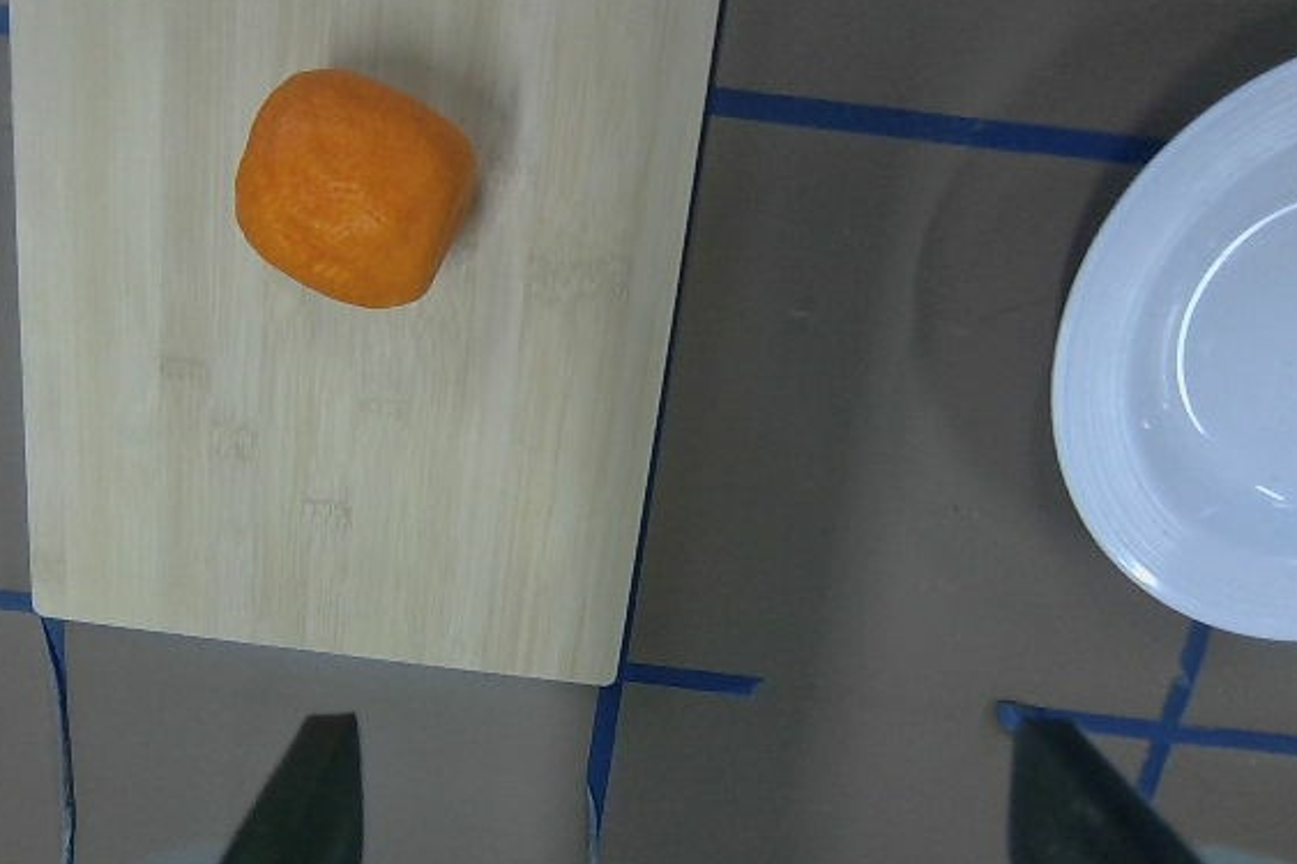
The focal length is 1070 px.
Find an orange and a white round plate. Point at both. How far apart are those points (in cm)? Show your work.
Orange: pixel (355, 180), depth ≈ 31.7 cm
White round plate: pixel (1180, 395), depth ≈ 40.2 cm
Offset in the image plane ≈ 29.9 cm
Depth offset = 40.2 − 31.7 = 8.5 cm
Total distance = √(offset in the image plane² + depth offset²) = √(29.9² + 8.5²) = 31.1 cm
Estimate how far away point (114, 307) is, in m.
0.40
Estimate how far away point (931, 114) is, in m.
0.38
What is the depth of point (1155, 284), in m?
0.37
